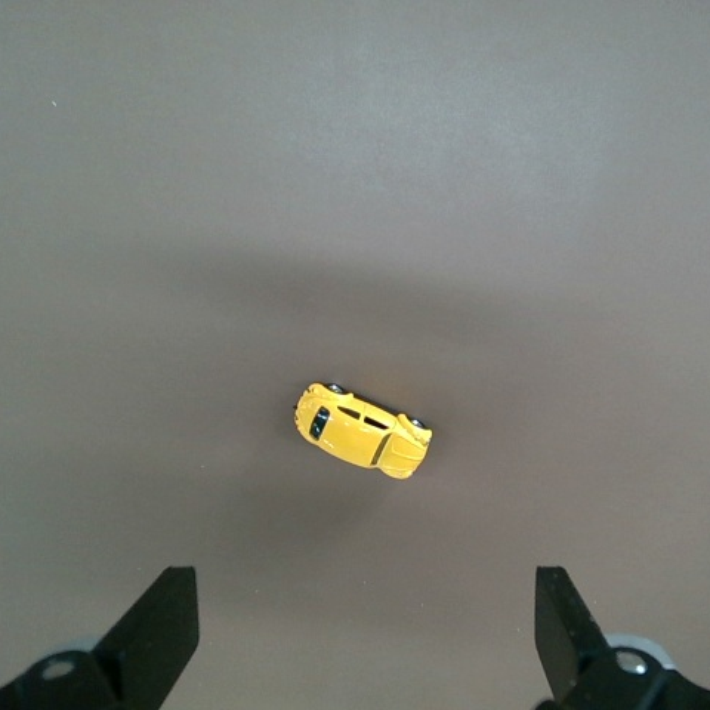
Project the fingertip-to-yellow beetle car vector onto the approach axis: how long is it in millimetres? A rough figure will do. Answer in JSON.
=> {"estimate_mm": 258}
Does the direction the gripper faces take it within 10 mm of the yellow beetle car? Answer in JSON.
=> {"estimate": false}
